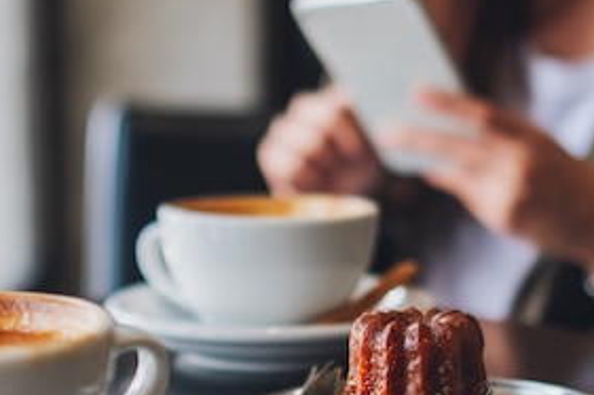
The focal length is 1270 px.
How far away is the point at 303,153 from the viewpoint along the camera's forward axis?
128 cm

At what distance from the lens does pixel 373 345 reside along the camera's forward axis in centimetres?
58

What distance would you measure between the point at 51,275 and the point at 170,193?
1172 mm

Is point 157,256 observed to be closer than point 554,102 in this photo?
Yes

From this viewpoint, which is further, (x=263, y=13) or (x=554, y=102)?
(x=263, y=13)

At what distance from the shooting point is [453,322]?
584mm

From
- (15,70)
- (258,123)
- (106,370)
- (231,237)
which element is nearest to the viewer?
(106,370)

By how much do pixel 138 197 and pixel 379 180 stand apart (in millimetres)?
261

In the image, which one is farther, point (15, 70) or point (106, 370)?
point (15, 70)

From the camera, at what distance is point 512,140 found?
108cm

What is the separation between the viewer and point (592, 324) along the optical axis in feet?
4.44

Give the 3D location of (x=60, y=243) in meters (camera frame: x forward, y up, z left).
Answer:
(2.52, -0.09, 0.48)

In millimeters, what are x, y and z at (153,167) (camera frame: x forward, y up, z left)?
(1380, 32, 157)

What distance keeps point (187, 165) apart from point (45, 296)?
35.6 inches

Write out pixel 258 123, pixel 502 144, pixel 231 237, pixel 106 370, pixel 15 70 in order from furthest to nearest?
pixel 15 70, pixel 258 123, pixel 502 144, pixel 231 237, pixel 106 370

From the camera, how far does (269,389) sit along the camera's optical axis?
0.72 metres

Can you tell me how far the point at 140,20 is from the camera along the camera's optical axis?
8.14 feet

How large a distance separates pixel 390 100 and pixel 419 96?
6cm

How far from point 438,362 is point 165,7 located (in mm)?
1980

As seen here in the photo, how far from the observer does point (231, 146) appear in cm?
140

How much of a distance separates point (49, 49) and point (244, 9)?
1.27 feet

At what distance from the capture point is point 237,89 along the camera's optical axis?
8.21ft

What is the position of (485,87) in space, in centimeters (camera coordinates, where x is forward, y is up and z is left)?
(154, 13, -22)
